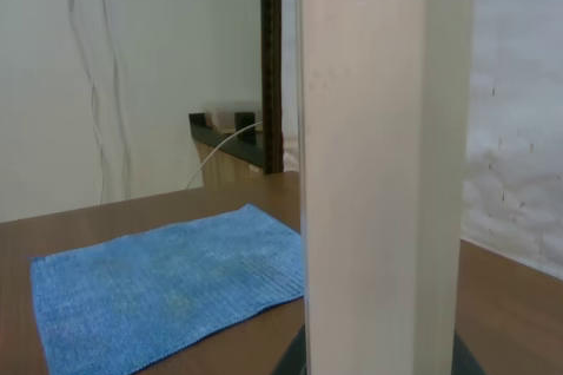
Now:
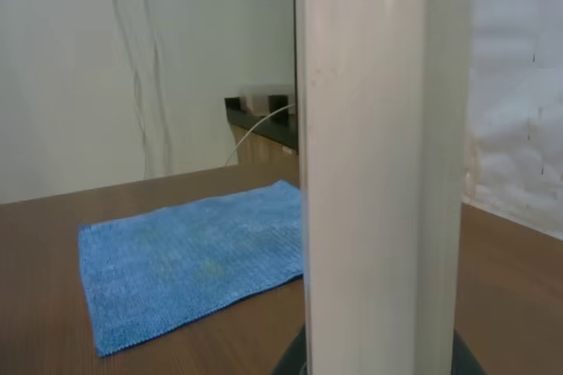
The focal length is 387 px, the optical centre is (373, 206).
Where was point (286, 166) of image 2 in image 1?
[254, 188]
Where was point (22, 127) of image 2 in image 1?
out of view
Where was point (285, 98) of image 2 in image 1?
[252, 115]
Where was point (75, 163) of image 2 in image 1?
[24, 182]
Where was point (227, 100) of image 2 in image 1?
[192, 116]
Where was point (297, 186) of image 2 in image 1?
[266, 209]
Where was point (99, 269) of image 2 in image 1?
[55, 306]
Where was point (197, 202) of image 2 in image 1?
[161, 229]
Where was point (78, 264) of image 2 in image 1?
[31, 301]
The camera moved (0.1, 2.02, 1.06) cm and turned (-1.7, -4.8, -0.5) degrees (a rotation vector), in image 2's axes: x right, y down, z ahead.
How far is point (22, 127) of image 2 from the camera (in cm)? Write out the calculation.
Same point in image 1: out of view, so can't triangulate
Depth ≈ 119.5 cm
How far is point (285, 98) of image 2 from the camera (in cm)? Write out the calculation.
Same point in image 1: (252, 115)
Lens distortion: small
Corrected for the turn = (252, 115) rotated by (1.7, 4.8, 0.5) degrees = (287, 104)
Disparity in y = 104 − 98 = 6 px, too small to triangulate
Depth ≈ 148.8 cm
